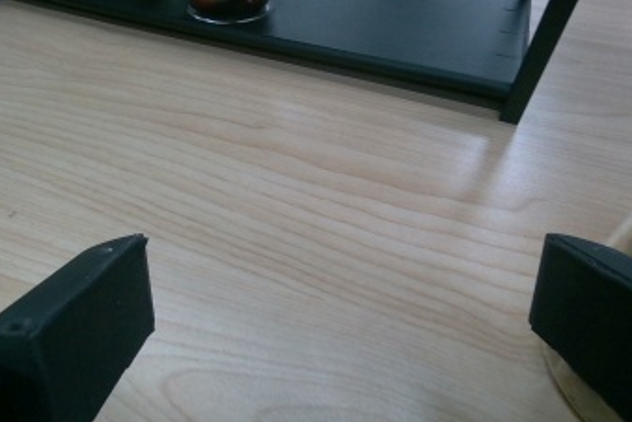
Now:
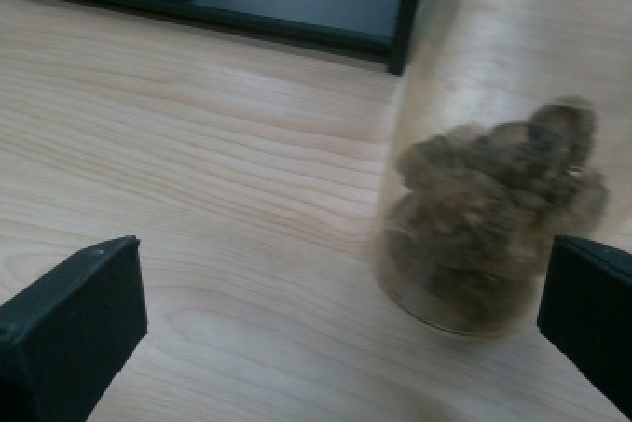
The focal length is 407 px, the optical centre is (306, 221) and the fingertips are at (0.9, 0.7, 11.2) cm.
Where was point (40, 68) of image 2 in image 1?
[120, 108]
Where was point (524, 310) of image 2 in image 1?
out of view
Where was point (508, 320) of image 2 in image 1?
out of view
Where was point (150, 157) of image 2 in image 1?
[260, 225]
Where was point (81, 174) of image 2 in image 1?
[186, 246]
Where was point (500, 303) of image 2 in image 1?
out of view
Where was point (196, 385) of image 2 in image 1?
out of view
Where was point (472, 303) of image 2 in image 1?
out of view
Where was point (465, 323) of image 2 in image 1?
out of view
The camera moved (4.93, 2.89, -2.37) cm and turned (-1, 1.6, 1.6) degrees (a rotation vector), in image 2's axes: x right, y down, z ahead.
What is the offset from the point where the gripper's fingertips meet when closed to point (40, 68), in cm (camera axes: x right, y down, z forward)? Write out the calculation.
Same point in image 1: (120, 108)
Lens distortion: small
With the camera's turn undone = (120, 108) rotated by (1, -1.6, -1.6) degrees = (102, 104)
Parallax in x = 102 − 40 = 62 px
Pixels from centre = 102 − 306 = -204 px
Depth = (focal length × move right − pixels from centre × move ahead) ÷ parallax = (407 × 4.93 − (-204) × (-2.37)) ÷ 62 = (2006.51 − 483.48) ÷ 62 = 1523.03 ÷ 62 = 24.6 cm
Right of the camera ≈ -16.3 cm
Down from the camera ≈ -9.4 cm
From the fingertips = (right, down, depth) − fingertips = (-16.3, -9.4, 24.6) − (0.9, 0.7, 11.2) = (-17.2, -10.1, 13.4) cm
Between the fingers? no
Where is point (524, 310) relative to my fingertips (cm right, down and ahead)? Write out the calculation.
Same point in image 1: out of view, so can't triangulate
Estimated depth ≈ 12.5 cm
Right of the camera = (x − centre x) × depth ÷ focal length = (524 − 306) × 12.5 ÷ 407 = 6.7 cm
Down from the camera = (y − centre y) × depth ÷ focal length = (310 − 221) × 12.5 ÷ 407 = 2.7 cm
From the fingertips = (right, down, depth) − fingertips = (6.7, 2.7, 12.5) − (0.9, 0.7, 11.2) = (5.8, 2.0, 1.3) cm
Between the fingers? no
